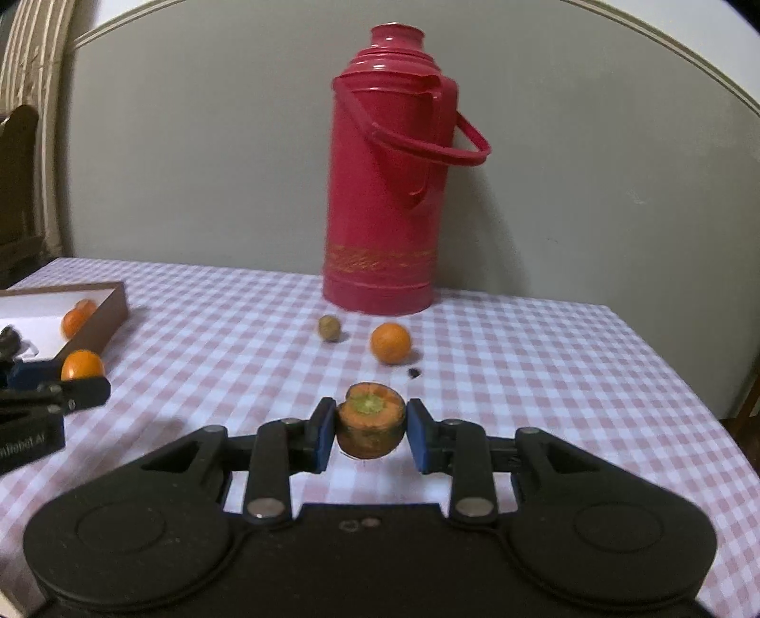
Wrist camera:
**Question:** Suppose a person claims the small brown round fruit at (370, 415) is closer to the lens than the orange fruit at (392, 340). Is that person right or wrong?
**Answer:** right

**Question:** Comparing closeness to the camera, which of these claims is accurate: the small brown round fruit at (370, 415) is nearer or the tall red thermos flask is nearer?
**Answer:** the small brown round fruit is nearer

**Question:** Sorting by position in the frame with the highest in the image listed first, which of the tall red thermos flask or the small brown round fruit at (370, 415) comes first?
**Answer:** the tall red thermos flask

